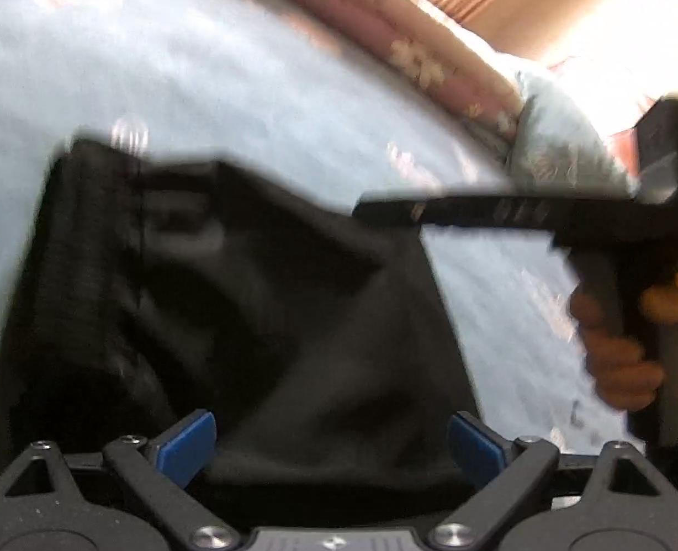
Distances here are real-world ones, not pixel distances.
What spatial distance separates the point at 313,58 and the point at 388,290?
474mm

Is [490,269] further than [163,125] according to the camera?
Yes

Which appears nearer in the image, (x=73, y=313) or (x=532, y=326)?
(x=73, y=313)

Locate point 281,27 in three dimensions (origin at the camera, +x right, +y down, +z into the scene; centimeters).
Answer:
(-9.2, -41.1, 58.6)

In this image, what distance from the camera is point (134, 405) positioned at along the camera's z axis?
0.129 metres

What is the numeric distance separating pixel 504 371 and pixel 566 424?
0.465ft

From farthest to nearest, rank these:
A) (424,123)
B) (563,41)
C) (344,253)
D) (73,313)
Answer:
(563,41) → (424,123) → (344,253) → (73,313)

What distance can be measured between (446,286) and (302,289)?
0.218 metres

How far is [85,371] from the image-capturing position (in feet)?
0.391

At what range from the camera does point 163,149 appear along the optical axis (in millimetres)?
257

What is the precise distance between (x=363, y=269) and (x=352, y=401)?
0.087m

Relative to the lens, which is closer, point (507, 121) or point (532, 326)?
point (532, 326)

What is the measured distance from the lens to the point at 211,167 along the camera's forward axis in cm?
21.8

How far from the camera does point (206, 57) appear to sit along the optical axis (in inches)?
14.67

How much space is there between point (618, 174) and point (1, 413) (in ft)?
4.084

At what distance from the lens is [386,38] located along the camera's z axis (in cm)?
83.4

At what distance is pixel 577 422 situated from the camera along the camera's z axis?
44.3cm

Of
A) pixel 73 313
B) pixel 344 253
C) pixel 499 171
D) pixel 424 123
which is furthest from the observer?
pixel 499 171

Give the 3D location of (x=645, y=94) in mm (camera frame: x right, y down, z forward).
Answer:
(1063, -673, 1045)

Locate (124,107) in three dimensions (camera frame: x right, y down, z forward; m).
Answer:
(-0.154, -0.127, 0.254)

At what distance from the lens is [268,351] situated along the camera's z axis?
0.184 m

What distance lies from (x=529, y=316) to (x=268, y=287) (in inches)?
17.10

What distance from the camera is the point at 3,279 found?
0.143 m
